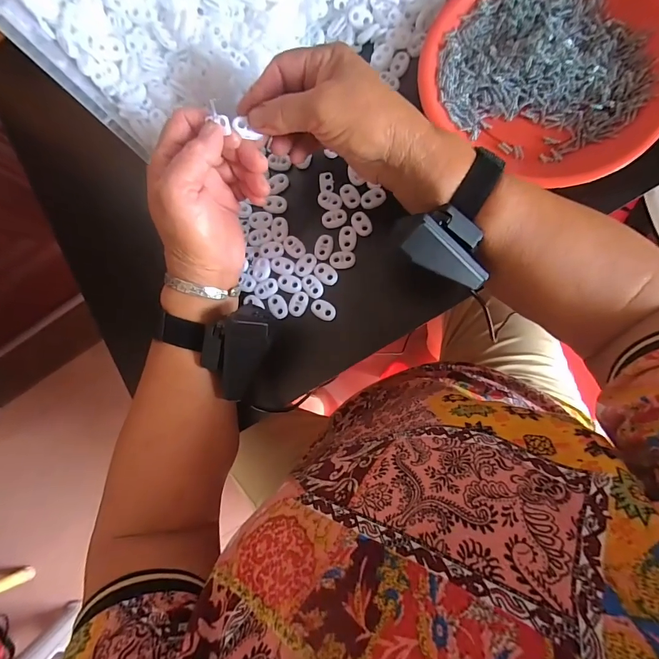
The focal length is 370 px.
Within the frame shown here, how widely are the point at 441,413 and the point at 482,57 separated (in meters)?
0.297

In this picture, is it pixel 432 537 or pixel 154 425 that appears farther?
pixel 154 425

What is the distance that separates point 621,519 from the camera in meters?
0.158

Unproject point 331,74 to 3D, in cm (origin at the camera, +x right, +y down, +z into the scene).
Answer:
(0.1, -16.6, 24.3)

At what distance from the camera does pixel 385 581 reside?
0.185 m

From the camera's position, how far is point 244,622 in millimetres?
192

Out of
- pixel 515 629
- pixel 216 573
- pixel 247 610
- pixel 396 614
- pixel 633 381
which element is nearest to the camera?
pixel 515 629

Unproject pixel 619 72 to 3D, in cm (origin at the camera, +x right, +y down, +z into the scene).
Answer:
(23.3, -20.6, 30.0)

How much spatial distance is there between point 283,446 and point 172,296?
39.9 centimetres

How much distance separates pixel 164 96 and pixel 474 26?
0.268 meters

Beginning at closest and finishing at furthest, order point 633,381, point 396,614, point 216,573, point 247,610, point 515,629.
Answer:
point 515,629 < point 396,614 < point 247,610 < point 633,381 < point 216,573

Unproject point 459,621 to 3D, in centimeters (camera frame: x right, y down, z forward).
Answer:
(5.5, 12.2, 15.6)

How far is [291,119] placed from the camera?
9.72 inches

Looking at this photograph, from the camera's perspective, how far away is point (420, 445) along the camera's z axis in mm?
238

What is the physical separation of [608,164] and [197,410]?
0.363m

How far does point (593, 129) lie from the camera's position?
0.306 m

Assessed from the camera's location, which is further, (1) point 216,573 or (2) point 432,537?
(1) point 216,573

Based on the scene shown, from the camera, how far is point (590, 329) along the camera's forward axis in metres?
0.262

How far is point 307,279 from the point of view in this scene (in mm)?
333

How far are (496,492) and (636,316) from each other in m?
0.158

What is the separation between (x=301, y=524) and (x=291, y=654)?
0.216 ft

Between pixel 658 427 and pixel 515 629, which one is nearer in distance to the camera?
pixel 515 629

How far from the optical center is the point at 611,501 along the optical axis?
0.166m
